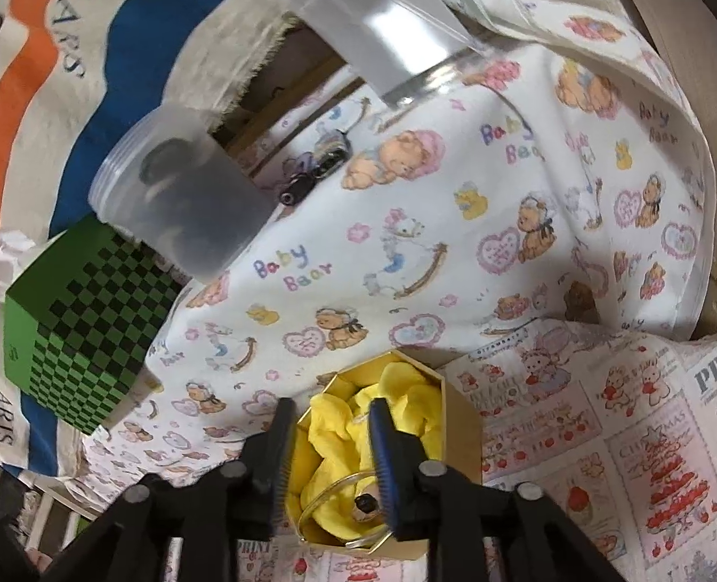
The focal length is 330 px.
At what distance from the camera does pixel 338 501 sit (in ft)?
0.528

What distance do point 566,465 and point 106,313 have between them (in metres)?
0.328

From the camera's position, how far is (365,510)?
0.149m

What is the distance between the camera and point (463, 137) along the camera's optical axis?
0.424 ft

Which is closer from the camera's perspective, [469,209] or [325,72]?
[469,209]

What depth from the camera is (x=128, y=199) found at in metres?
0.153

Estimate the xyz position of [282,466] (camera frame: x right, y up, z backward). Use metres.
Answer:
(-0.020, -0.048, -0.078)

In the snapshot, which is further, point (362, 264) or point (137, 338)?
point (137, 338)

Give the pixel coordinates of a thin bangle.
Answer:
(330, 491)

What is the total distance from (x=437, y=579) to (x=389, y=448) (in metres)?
0.046

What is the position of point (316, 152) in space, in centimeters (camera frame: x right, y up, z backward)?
(-2.4, 8.6, -18.7)

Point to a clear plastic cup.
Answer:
[186,198]

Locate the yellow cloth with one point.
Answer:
(336, 433)

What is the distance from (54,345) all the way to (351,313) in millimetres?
225

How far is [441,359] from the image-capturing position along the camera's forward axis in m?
0.215

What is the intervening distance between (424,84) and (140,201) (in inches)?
7.10

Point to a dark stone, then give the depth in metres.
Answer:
(366, 505), 0.150 metres

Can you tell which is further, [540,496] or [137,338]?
[137,338]

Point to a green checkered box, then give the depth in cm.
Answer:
(85, 332), 18.2 cm

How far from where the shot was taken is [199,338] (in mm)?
199

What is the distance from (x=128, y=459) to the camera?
12.30 inches

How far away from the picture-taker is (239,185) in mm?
187
